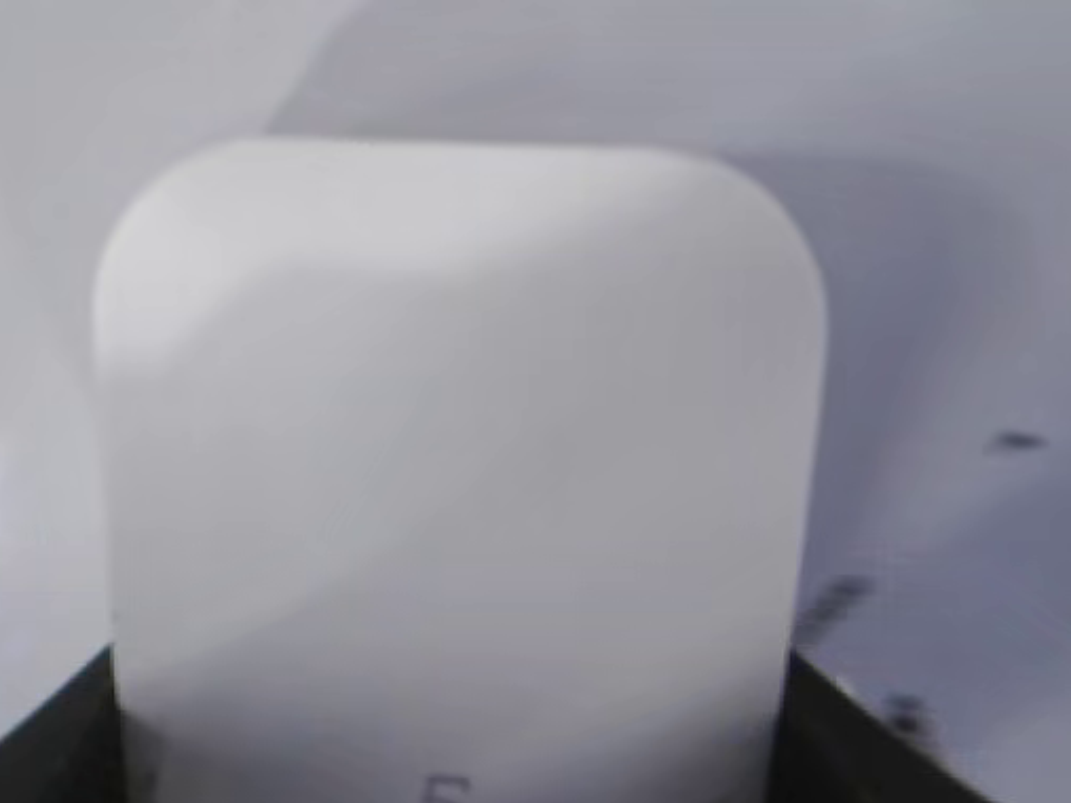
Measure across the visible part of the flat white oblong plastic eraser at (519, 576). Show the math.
Actual span ≈ 5.9 cm
Opposite edges: (113, 576), (797, 576)
Span in pixels = 797 − 113 = 684 px
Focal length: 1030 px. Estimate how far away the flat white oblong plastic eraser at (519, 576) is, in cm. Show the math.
Distance = focal length × actual span / span in pixels = 1030 × 5.9 / 684 = 8.9 cm
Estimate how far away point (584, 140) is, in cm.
10.7
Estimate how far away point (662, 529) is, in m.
0.09
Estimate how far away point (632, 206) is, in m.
0.08
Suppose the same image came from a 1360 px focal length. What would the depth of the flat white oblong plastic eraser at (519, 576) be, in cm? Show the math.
Distance = focal length × actual span / span in pixels = 1360 × 5.9 / 684 = 11.7 cm
